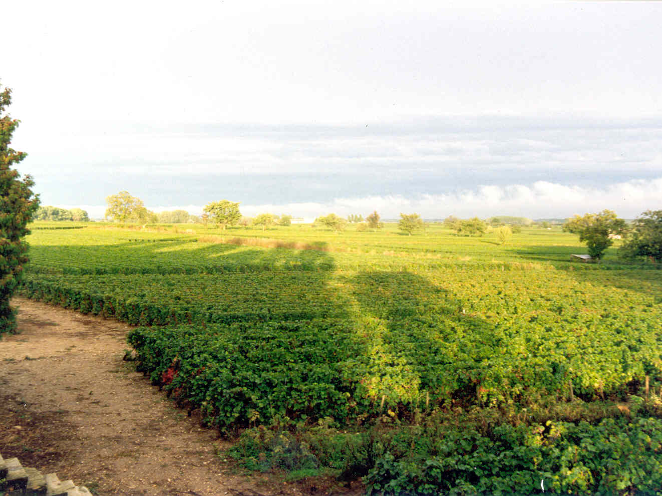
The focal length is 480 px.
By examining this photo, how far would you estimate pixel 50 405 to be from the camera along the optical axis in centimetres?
1051

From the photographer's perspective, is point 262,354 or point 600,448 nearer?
point 600,448

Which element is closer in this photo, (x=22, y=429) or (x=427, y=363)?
(x=22, y=429)

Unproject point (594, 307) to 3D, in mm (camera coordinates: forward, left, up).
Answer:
(20842, -11307, -2578)

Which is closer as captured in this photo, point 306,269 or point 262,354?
point 262,354

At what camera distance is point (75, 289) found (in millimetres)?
23195

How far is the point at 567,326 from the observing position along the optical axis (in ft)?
50.1

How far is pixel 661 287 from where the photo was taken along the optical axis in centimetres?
3501

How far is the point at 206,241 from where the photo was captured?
7296 centimetres

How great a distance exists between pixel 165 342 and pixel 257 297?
414 inches

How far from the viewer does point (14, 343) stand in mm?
16245

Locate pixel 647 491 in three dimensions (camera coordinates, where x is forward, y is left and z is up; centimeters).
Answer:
(625, -408, -314)

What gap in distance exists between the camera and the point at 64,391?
11.5 meters

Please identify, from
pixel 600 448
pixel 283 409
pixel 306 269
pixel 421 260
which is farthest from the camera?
pixel 421 260

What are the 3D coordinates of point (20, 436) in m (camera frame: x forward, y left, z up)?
(8.83, 5.74, -3.49)

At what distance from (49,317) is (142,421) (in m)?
14.7

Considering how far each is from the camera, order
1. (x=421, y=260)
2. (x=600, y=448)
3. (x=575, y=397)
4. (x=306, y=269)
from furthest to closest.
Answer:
(x=421, y=260), (x=306, y=269), (x=575, y=397), (x=600, y=448)

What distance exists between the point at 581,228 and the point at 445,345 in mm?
61591

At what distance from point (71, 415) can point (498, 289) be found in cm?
2321

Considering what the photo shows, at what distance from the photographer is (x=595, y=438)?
7.12 m

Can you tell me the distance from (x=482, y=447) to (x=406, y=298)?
54.6 ft

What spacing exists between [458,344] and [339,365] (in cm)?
389

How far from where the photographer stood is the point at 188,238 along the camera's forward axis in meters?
76.9
